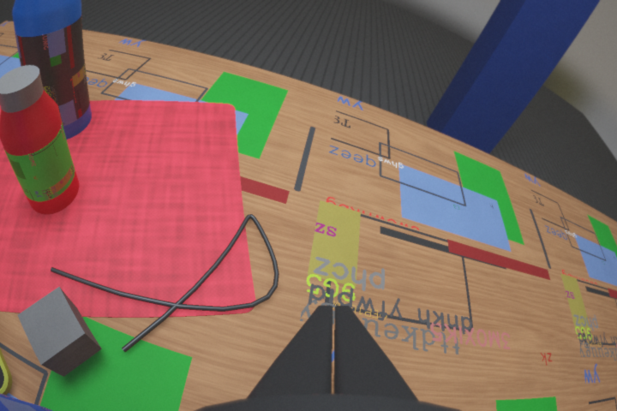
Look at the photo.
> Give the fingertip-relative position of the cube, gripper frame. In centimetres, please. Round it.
left 13 centimetres, then down 1 centimetre, then back 2 centimetres
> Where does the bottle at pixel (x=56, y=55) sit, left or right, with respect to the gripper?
left
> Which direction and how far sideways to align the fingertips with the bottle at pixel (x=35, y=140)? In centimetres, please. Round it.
left 17 centimetres
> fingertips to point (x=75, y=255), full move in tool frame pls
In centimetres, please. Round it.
left 17 centimetres, then up 1 centimetre, then forward 3 centimetres
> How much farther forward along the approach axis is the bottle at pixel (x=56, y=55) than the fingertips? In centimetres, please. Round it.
around 6 centimetres
